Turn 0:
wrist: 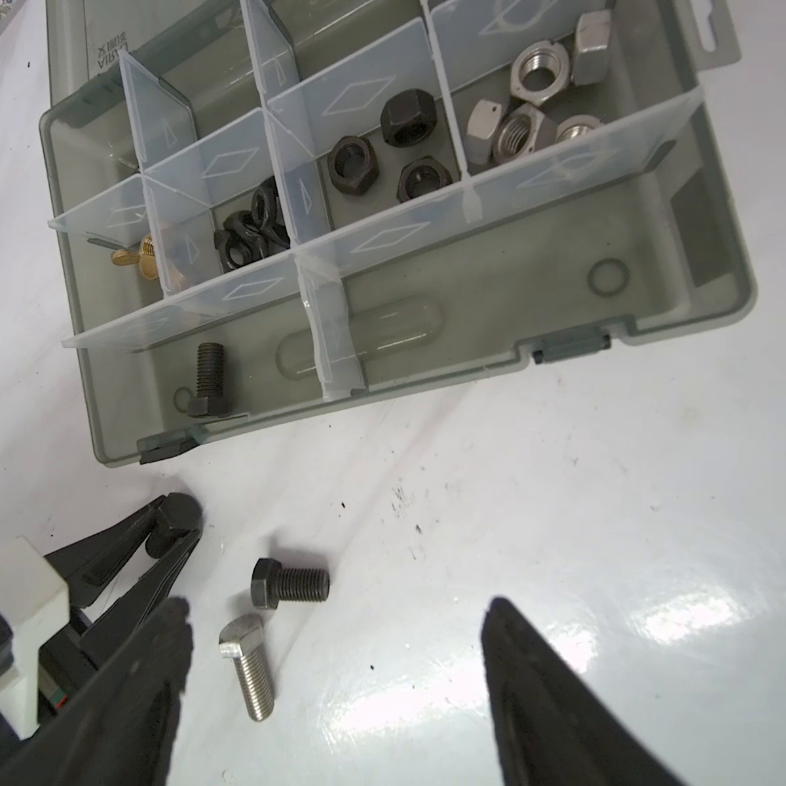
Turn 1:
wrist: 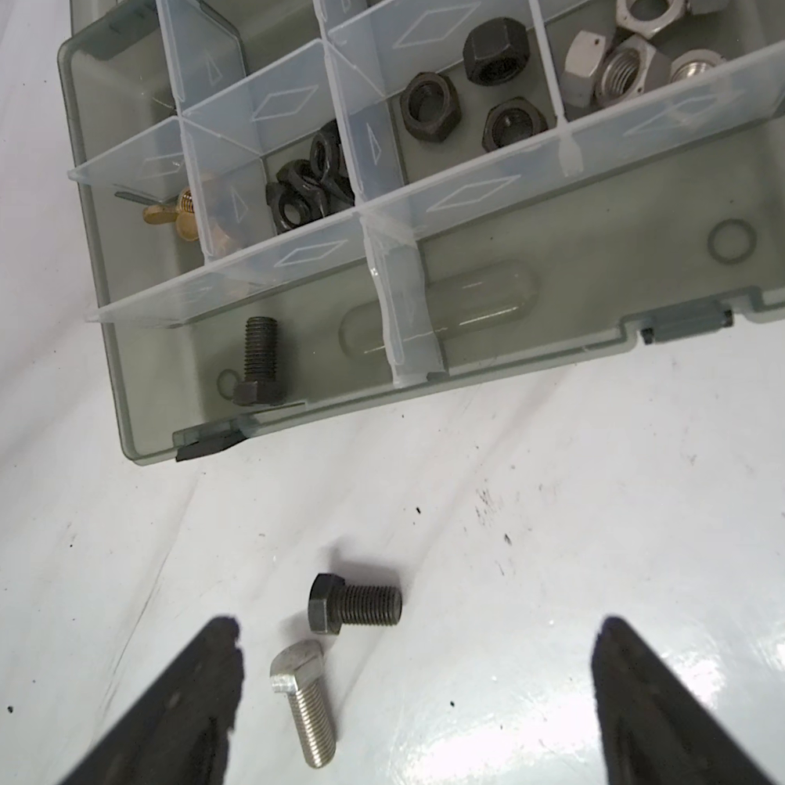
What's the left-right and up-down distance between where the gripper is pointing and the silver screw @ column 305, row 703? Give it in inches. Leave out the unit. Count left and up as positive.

[2.1, -6.5]

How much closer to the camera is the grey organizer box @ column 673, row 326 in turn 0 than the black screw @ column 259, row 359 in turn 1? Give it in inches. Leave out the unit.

4.0

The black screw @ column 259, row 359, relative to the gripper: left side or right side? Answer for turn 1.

left

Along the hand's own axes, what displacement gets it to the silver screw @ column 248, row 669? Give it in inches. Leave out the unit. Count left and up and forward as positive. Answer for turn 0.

[2.0, -6.4, 3.6]

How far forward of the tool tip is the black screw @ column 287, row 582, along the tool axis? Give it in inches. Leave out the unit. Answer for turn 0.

4.2

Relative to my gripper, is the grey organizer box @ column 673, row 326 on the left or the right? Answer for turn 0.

right

